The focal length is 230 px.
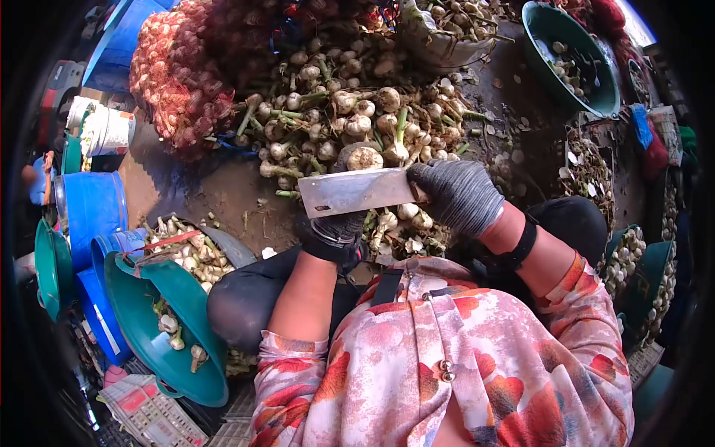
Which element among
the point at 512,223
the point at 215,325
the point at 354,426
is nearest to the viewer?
the point at 354,426

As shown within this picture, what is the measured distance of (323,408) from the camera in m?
0.157

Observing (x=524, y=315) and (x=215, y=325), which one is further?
(x=215, y=325)

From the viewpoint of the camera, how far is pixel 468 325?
0.639 feet

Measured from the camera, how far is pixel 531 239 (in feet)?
0.755

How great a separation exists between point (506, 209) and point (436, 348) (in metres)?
0.189

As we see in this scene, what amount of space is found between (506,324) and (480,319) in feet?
0.101

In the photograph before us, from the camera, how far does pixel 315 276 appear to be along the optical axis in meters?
0.294

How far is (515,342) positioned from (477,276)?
0.196m

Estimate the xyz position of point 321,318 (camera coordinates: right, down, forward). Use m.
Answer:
(-0.054, 0.130, 0.308)

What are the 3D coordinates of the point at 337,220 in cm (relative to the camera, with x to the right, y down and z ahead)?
(-2.7, -0.9, 28.2)

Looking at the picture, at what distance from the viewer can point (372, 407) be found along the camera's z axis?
149 millimetres

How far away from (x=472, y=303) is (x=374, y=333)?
4.40 inches

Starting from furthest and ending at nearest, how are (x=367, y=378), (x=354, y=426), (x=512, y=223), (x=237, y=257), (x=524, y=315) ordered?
(x=237, y=257), (x=512, y=223), (x=524, y=315), (x=367, y=378), (x=354, y=426)

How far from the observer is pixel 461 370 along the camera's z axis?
0.155 meters

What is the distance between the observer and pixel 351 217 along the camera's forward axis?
279 millimetres

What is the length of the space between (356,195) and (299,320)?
0.182 meters

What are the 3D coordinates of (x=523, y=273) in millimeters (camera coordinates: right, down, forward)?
(220, 61, 243)

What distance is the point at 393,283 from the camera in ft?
1.074

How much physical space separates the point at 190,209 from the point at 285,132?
54.5 centimetres

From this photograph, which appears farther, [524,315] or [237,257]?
[237,257]

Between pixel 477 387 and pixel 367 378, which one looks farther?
pixel 367 378

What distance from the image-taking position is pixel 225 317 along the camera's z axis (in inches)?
11.89
